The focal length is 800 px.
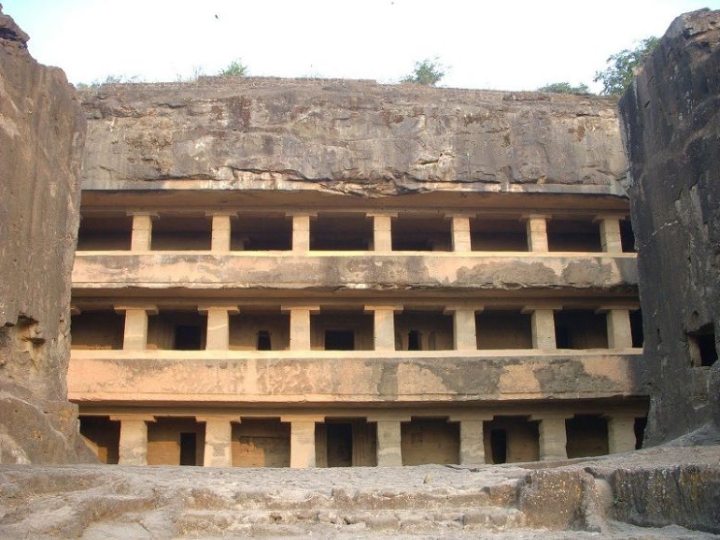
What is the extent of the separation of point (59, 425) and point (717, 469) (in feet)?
21.4

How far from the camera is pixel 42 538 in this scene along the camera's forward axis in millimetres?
5203

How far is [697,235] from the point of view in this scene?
879 centimetres

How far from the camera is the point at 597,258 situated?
15.6 meters

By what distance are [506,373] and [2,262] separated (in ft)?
30.7

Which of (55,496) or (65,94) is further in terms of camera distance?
(65,94)

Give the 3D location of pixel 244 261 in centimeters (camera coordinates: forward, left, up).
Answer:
(1512, 219, 17)

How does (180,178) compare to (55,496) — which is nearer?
(55,496)

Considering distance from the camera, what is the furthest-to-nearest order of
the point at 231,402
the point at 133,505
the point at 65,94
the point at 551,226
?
1. the point at 551,226
2. the point at 231,402
3. the point at 65,94
4. the point at 133,505

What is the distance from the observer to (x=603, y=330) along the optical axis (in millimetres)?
17328

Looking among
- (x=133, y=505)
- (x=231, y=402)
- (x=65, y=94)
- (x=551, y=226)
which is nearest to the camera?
(x=133, y=505)

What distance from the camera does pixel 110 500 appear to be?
6.00m

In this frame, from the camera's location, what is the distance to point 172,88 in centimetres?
1673

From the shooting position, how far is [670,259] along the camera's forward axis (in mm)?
9391

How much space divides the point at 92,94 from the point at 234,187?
370 centimetres

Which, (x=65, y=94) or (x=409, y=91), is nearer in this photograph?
(x=65, y=94)

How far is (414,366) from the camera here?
14.6 m

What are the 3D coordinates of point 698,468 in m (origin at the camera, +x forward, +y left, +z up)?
(5.94, -2.52, -1.47)

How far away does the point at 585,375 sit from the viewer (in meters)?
14.9

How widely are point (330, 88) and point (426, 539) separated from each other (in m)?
13.0

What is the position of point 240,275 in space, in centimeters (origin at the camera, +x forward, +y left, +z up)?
(1502, 225, -10)

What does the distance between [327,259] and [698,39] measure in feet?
25.8

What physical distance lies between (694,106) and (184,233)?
441 inches
